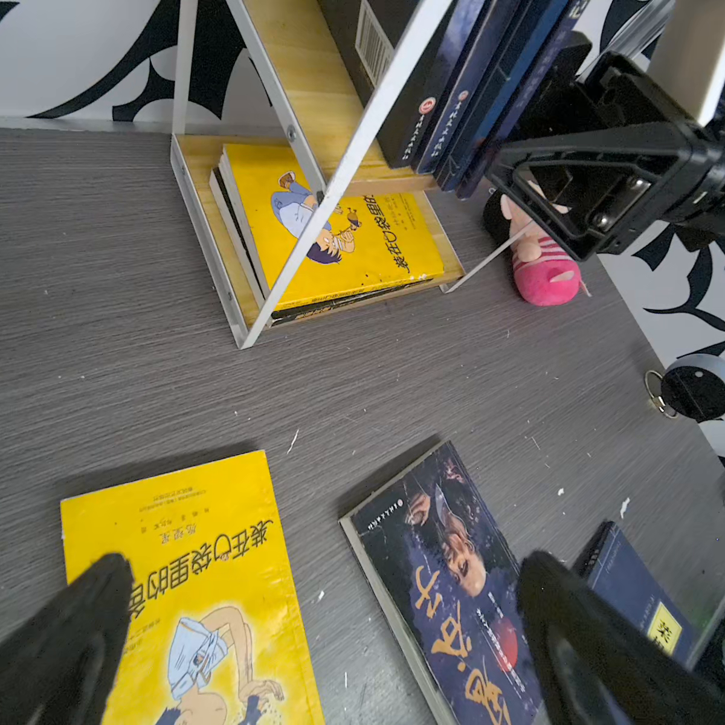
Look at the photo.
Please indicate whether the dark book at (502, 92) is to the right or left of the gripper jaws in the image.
right

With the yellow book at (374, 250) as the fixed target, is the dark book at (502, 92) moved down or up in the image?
down

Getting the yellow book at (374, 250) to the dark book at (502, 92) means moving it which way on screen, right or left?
right

